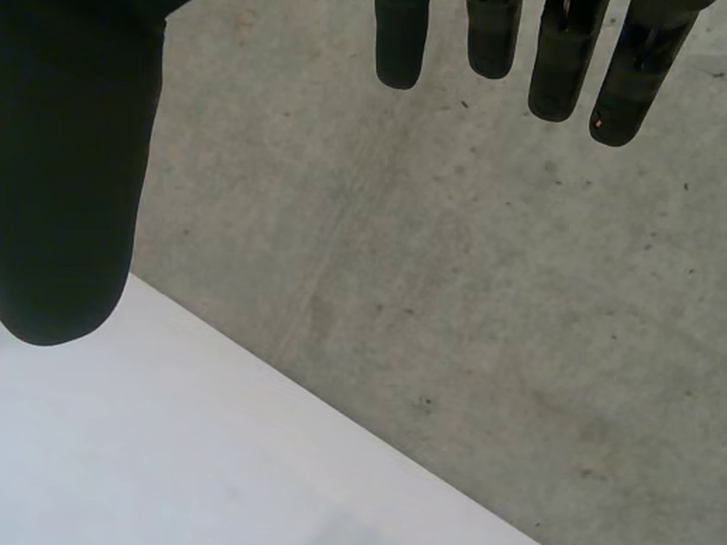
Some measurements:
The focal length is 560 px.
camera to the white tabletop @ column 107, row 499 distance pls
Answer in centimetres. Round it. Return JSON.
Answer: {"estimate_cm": 44}
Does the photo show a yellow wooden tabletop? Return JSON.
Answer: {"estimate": false}
